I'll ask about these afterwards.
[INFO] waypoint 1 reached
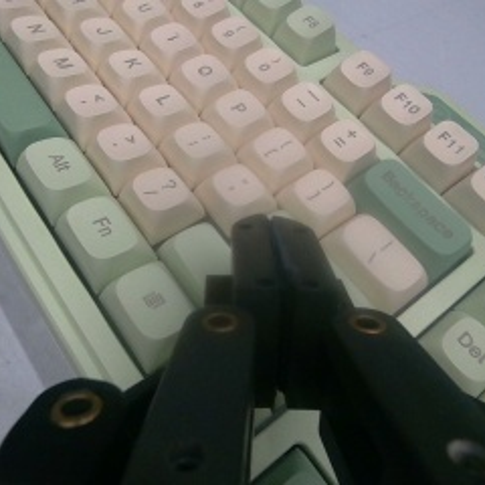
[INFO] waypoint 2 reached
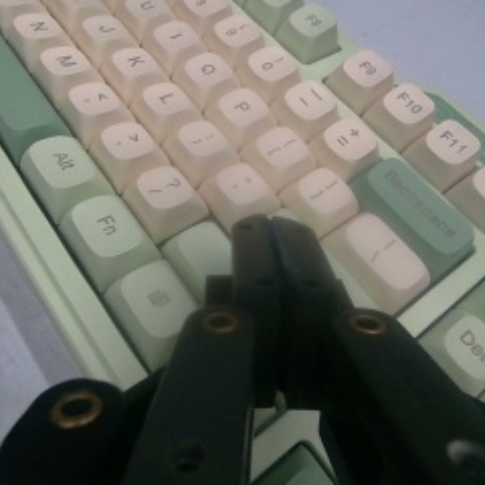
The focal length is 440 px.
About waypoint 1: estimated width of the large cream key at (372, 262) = 0.7 in
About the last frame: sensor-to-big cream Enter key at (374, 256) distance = 4.6 in
